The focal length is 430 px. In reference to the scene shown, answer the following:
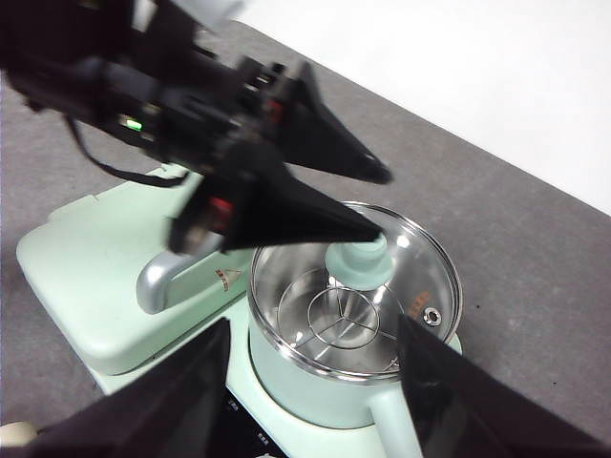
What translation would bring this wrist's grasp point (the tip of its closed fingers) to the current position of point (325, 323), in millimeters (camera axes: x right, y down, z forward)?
(8, 44, 205)

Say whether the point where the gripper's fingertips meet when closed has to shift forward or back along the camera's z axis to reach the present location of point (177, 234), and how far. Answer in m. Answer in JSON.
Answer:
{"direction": "forward", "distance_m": 0.084}

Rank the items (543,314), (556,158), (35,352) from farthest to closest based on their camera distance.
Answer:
1. (556,158)
2. (543,314)
3. (35,352)

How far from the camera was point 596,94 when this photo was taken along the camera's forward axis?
566 mm

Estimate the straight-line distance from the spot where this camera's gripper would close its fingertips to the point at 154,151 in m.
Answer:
0.14

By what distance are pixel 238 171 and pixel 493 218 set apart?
487 mm

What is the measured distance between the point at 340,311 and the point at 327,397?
0.218 ft

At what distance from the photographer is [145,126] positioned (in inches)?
8.29

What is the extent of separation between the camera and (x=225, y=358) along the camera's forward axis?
114mm

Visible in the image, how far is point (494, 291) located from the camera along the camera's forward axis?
1.658 feet

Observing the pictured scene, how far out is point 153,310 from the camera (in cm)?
33.8

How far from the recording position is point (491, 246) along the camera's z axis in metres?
0.56

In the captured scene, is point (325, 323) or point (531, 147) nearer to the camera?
point (325, 323)

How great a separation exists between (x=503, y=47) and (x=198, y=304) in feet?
1.81

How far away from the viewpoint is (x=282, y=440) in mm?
317

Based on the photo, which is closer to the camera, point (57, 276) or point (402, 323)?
point (402, 323)

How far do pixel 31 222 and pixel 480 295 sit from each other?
530 millimetres

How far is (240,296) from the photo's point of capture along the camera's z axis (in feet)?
1.31

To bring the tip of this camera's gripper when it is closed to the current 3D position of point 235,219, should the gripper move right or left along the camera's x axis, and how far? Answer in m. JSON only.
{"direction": "left", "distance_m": 0.039}

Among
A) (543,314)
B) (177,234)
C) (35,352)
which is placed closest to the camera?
(177,234)

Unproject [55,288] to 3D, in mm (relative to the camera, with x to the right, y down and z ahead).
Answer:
(-208, 50, 351)

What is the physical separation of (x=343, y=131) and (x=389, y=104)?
0.55 metres

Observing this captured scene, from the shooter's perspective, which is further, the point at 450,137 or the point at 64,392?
the point at 450,137

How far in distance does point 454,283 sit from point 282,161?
183 millimetres

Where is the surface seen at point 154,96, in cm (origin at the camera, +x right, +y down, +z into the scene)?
(-7.5, -6.2, 20.5)

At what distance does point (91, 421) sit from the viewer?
0.237 ft

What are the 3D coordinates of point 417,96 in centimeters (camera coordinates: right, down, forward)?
(18.2, -22.8, 75.2)
